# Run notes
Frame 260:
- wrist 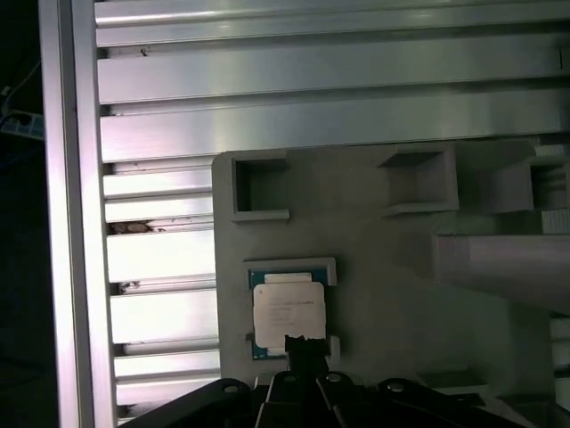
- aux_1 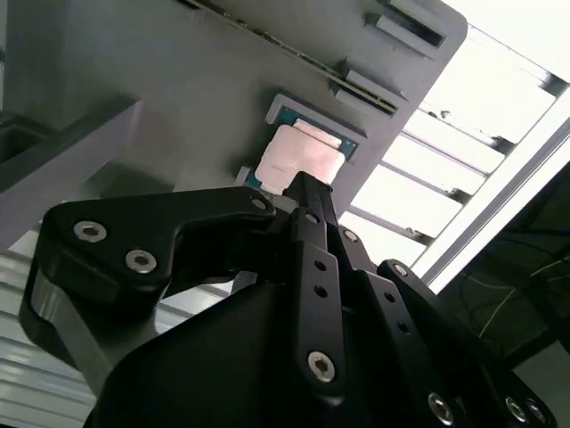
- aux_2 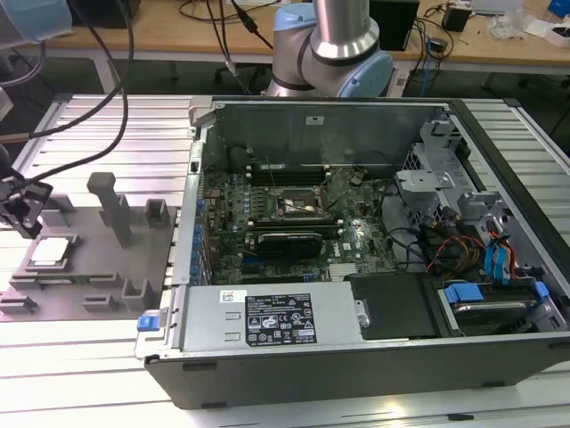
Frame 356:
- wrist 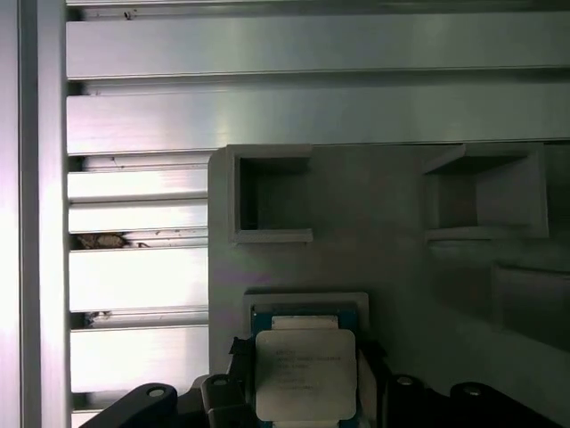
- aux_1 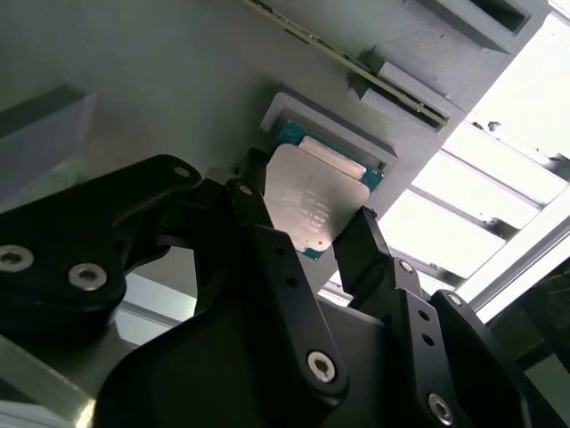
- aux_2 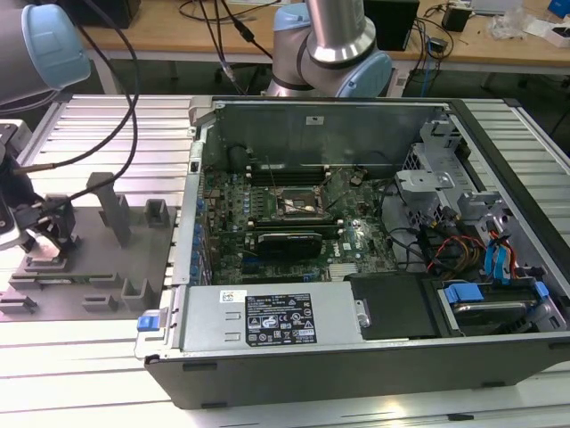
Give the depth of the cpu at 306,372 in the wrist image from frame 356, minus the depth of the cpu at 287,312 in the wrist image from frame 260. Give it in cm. -6.8
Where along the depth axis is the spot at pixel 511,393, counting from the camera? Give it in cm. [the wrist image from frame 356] 17.4
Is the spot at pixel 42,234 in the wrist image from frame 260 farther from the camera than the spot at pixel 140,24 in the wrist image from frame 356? Yes.
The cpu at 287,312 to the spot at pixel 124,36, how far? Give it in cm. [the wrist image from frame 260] 21.3
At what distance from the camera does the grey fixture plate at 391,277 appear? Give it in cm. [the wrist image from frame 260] 22.8
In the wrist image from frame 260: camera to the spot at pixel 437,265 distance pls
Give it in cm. 22.7
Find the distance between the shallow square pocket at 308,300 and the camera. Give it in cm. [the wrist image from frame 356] 16.1
